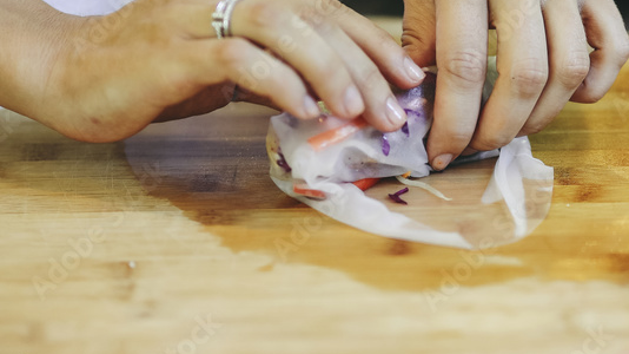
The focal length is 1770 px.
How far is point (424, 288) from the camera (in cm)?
61.6
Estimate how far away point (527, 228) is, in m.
0.642
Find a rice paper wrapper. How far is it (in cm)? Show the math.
Location: (414, 210)
Edge pixels: (267, 151), (548, 208)
Apparent size = √((548 - 267)² + (208 - 151)²) = 287 px
Physical size ≈ 10.7 cm
Depth = focal length × physical size / apparent size = 1770 × 10.7 / 287 = 66.0 cm
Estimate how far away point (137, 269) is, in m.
0.629
